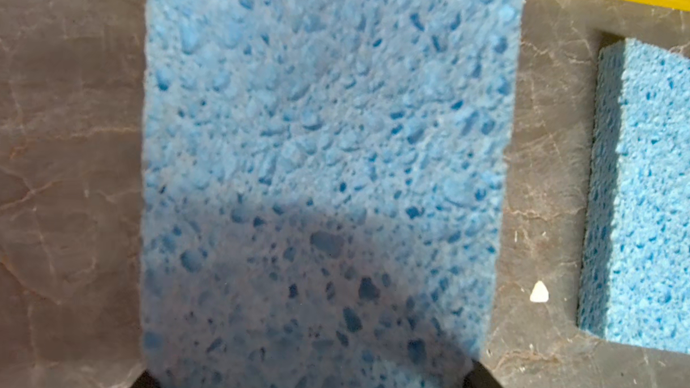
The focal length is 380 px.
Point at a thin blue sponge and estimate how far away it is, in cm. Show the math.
Pixel: (326, 97)
Edge pixels: (142, 168), (503, 185)
Span in pixels = √((503 − 142)² + (185 − 168)²) = 361 px
True span ≈ 7.0 cm
Depth = focal length × true span / span in pixels = 380 × 7.0 / 361 = 7.4 cm
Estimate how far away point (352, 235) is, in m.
0.07
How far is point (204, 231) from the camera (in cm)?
7.4
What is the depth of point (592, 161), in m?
0.17
